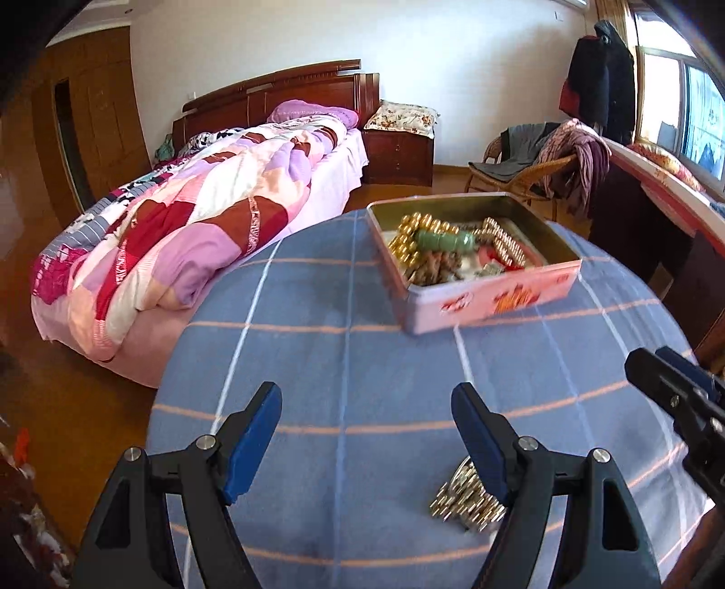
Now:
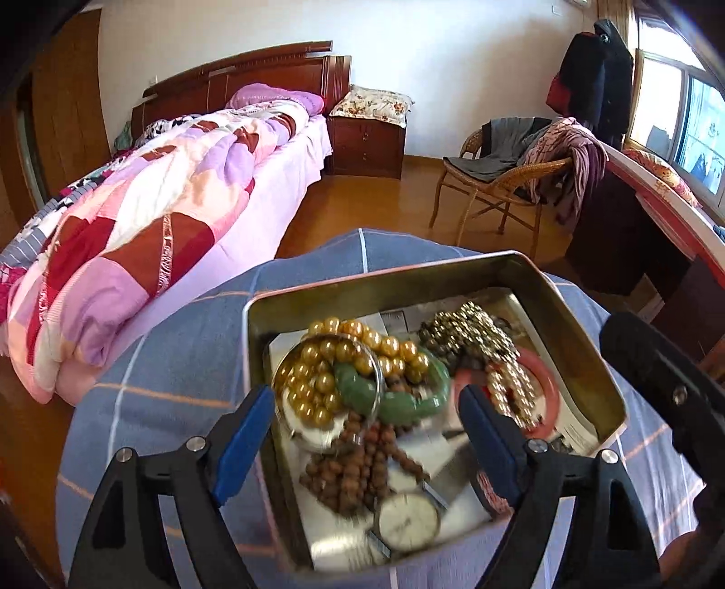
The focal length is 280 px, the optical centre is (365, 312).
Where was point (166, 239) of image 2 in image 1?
[254, 213]
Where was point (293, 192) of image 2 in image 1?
[339, 195]
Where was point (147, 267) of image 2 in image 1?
[238, 232]
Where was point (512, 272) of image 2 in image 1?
[508, 207]
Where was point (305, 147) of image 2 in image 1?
[346, 156]
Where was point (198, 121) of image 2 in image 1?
[245, 133]
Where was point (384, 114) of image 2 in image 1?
[413, 127]
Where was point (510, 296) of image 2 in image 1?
[509, 222]
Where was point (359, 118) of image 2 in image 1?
[391, 131]
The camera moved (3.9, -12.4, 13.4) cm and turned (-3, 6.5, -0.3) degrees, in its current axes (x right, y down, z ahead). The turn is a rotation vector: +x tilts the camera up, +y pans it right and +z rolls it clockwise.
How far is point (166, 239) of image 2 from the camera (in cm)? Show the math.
In image 1: (254, 213)
Lens distortion: too large to triangulate
Estimated depth ≈ 38.6 cm
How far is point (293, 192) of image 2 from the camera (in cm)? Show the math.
In image 1: (339, 195)
Lens distortion: too large to triangulate
Estimated depth ≈ 109.1 cm
